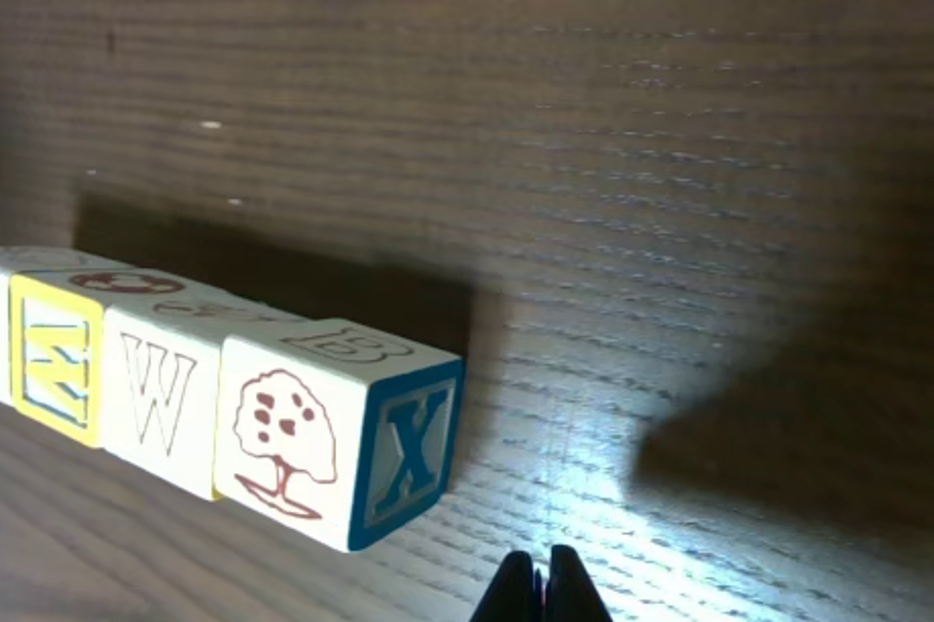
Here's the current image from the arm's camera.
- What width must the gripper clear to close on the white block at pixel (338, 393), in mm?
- about 40 mm
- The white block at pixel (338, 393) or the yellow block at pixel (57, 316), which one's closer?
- the white block
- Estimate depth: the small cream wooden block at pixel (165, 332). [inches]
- about 4.5 in
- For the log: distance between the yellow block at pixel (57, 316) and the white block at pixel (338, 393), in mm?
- about 69 mm
